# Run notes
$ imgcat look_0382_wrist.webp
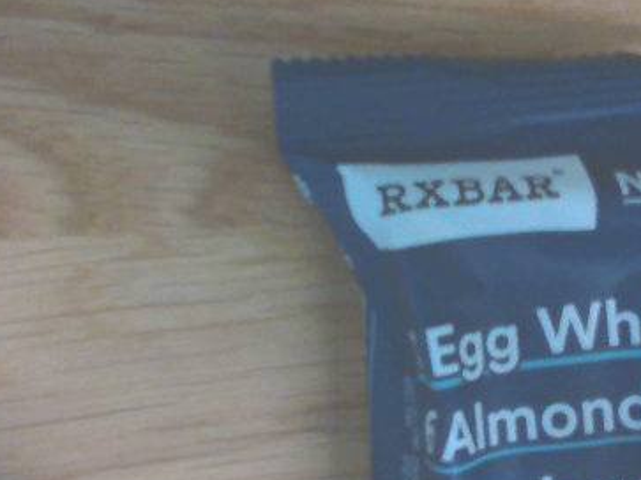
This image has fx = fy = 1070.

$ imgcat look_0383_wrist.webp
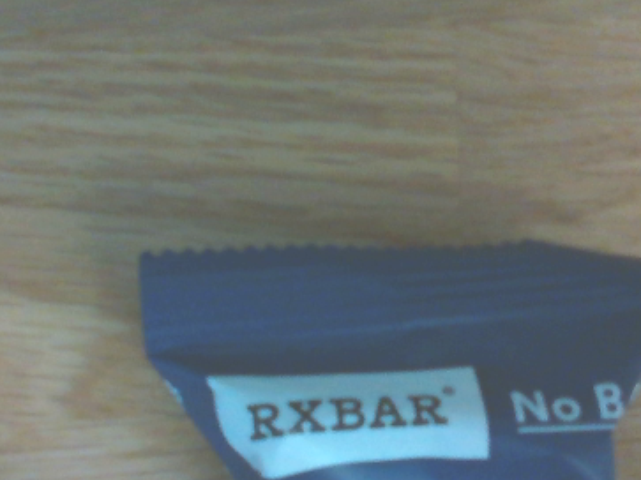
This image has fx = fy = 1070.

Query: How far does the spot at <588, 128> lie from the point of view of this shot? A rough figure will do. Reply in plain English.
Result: The camera is 15 centimeters from the spot at <588, 128>.
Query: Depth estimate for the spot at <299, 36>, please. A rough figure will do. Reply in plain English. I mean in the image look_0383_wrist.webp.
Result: The spot at <299, 36> sits about 15 centimeters away.
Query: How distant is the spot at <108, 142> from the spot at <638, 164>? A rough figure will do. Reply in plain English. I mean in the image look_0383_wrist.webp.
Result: ~7 centimeters
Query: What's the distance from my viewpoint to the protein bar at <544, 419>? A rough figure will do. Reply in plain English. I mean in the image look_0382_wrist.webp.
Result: About 14 centimeters from the camera.
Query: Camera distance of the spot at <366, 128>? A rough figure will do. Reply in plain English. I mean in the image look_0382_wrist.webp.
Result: It's roughly 14 centimeters from the lens.
